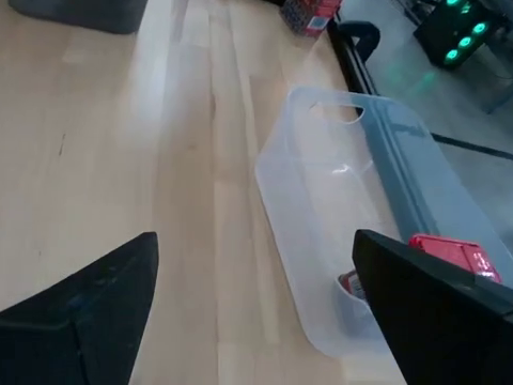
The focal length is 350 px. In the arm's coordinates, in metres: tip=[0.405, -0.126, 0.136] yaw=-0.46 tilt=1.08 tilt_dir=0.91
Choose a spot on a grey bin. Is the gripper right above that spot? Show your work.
Grey bin: pixel (111, 16)
Going straight down, the gripper lands at: (158, 359)
Offset right in the picture ≈ -0.089 m
Offset up in the picture ≈ 0.287 m
Picture right, in the arm's axes = (cos(yaw), sin(yaw)) = (cos(-0.46), sin(-0.46)) = (0.896, -0.444)
Picture up, in the arm's axes = (-sin(yaw), cos(yaw)) = (0.444, 0.896)
Move = offset right × picture right + offset up × picture up = -0.089 × (0.896, -0.444) + 0.287 × (0.444, 0.896) = (0.048, 0.297) m
Goal = tip + move = (0.405, -0.126) + (0.048, 0.297) = (0.453, 0.171) m
Distance to move = √(0.048² + 0.297²) = 0.301 m
Lined up (within 0.02 m)? 0.301 ≥ 0.02, so no
